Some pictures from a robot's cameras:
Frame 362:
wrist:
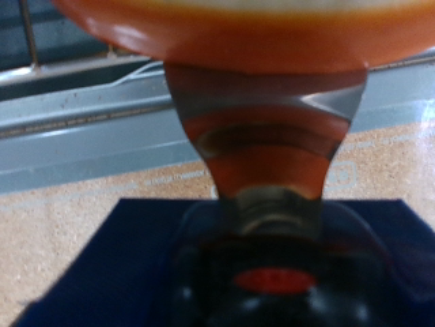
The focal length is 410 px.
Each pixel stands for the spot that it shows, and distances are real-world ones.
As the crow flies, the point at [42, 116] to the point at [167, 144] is 4.6 cm.
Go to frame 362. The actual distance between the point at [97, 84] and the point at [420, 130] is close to 12.8 cm.
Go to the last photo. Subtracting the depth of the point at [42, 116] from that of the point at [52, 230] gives 8.2 cm.
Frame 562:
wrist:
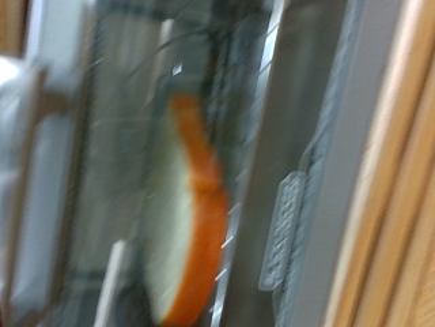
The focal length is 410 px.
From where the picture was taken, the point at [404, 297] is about 26.9 cm away.
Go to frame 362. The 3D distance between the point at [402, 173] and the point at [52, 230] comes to 19.9 cm.
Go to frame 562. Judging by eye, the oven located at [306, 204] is 24.4 cm from the camera.
